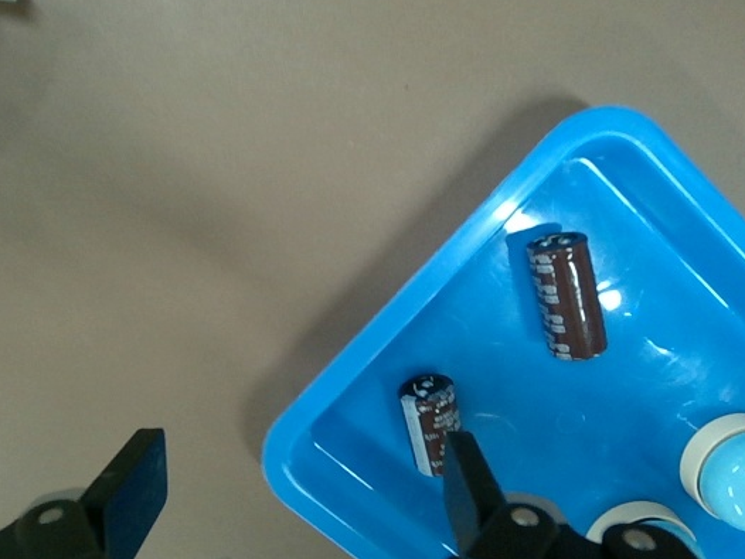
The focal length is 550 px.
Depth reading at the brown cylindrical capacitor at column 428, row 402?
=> roughly 27.9 centimeters
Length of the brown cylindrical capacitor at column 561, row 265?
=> roughly 6.5 centimeters
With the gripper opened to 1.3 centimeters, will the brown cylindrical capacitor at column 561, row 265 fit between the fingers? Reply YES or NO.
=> NO
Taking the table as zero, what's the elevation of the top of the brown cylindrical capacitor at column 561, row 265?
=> roughly 3.0 centimeters
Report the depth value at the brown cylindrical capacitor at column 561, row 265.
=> roughly 26.8 centimeters
